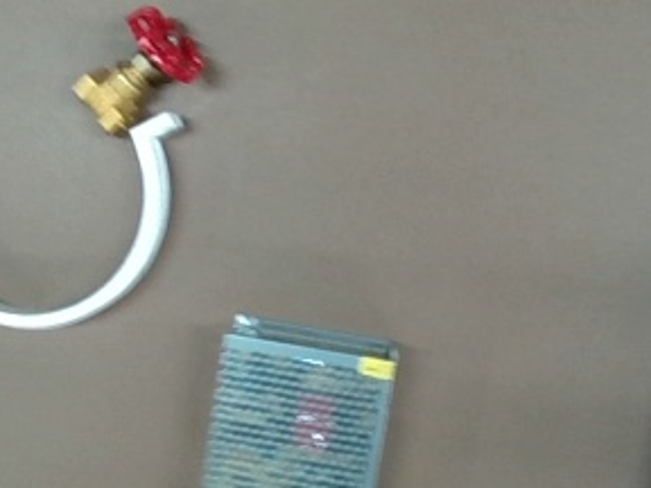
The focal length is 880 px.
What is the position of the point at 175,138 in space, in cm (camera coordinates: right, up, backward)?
(-9.2, 6.4, -53.9)

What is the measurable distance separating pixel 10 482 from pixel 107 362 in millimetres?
103

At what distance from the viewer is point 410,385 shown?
0.542 meters

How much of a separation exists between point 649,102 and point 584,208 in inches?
2.90

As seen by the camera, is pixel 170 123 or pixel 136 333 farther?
pixel 136 333

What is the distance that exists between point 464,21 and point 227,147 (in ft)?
0.531

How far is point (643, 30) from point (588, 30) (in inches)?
1.26

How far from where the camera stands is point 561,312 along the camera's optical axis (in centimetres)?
53.5

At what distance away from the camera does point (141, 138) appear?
1.691 ft

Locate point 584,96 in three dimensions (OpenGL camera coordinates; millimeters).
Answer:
(155, 88, -525)

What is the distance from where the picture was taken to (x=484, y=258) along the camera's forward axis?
53.5 centimetres

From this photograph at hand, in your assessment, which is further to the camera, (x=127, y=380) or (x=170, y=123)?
(x=127, y=380)

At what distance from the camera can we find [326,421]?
20.02 inches

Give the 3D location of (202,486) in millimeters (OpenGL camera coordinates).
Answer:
(-74, -146, -523)

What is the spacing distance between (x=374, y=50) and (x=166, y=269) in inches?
7.28

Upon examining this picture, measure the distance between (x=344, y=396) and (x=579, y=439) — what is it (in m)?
0.154

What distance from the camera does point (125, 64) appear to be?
51.2cm

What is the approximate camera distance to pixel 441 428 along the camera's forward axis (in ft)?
1.781

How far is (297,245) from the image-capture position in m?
0.540

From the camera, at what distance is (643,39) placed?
1.709 feet
